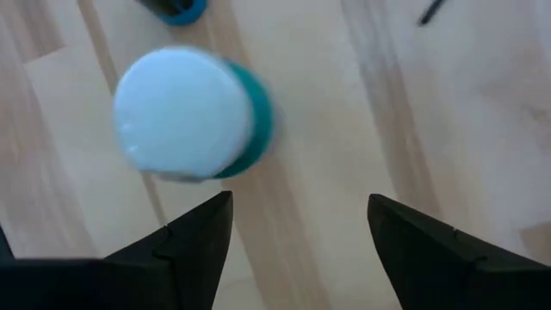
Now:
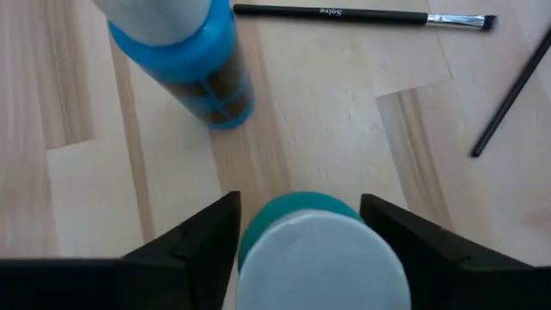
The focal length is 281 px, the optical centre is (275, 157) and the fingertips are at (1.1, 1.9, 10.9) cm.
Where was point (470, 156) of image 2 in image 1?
[419, 23]
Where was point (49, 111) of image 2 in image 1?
[14, 23]
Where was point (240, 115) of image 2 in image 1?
[193, 6]
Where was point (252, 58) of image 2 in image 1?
out of view
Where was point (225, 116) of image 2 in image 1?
[177, 7]
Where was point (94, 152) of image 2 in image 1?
[66, 62]
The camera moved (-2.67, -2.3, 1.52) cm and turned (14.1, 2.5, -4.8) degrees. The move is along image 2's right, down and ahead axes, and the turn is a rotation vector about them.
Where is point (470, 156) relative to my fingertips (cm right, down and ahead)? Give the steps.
Same point in image 1: (419, 23)
Lens distortion: small
Corrected for the turn = (419, 23) rotated by (-14.1, -2.5, 4.8) degrees = (401, 113)
Disparity in x = 401 - 470 = -69 px
Pixels from centre = 401 - 275 = 126 px
Depth = (focal length × move right - pixels from centre × move ahead) / disparity = (281 × (-2.67) - 126 × 1.52) / (-69) = (-750.27 - 191.52) / (-69) = -941.79 / (-69) = 13.6 cm
Right of the camera = (x - centre x) × depth / focal length = (470 - 275) × 13.6 / 281 = 9.4 cm
Down from the camera = (y - centre y) × depth / focal length = (156 - 157) × 13.6 / 281 = 0.0 cm
From the fingertips = (right, down, depth) - fingertips = (9.4, 0.0, 13.6) - (1.1, 1.9, 10.9) = (8.3, -1.9, 2.7) cm
Between the fingers? no
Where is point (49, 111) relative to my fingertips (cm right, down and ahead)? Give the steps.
Same point in image 1: (14, 23)
Lens distortion: small
Corrected for the turn = (14, 23) rotated by (-14.1, -2.5, 4.8) degrees = (24, 77)
Disparity in y = 77 - 111 = -34 px
Pixels from centre = 77 - 157 = -80 px
Depth = (focal length × move down - pixels from centre × move ahead) / disparity = (281 × (-2.3) - (-80) × 1.52) / (-34) = (-646.3 - (-121.6)) / (-34) = -524.7 / (-34) = 15.4 cm
Right of the camera ≈ -12.6 cm
Down from the camera ≈ -2.5 cm
From the fingertips = (right, down, depth) - fingertips = (-12.6, -2.5, 15.4) - (1.1, 1.9, 10.9) = (-13.7, -4.4, 4.5) cm
Between the fingers? no
